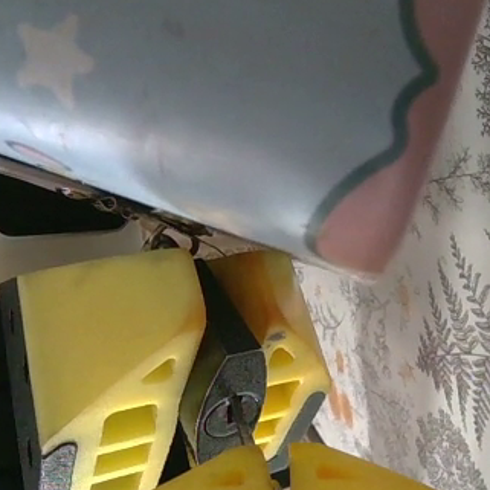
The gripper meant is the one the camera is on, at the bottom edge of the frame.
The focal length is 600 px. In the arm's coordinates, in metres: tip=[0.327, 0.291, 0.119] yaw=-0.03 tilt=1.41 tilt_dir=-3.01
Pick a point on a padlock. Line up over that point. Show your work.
Padlock: at (232, 397)
Going straight down, the gripper lands: right of the image
Error right in the image ≈ -0.017 m
Error up in the image ≈ -0.001 m
Image right, in the arm's axes = (cos(yaw), sin(yaw)) = (cos(-0.03), sin(-0.03)) = (1.000, -0.030)
Image up, in the arm's axes = (-sin(yaw), cos(yaw)) = (0.030, 1.000)
Move = error right × image right + error up × image up = -0.017 × (1.000, -0.030) + (-0.001) × (0.030, 1.000) = (-0.017, 0.000) m
Target = tip + move = (0.327, 0.291) + (-0.017, 0.000) = (0.310, 0.291) m
Length of the move = √((-0.017)² + 0.000²) = 0.017 m
Lined up already (within 0.02 m)? 0.017 < 0.02, so yes
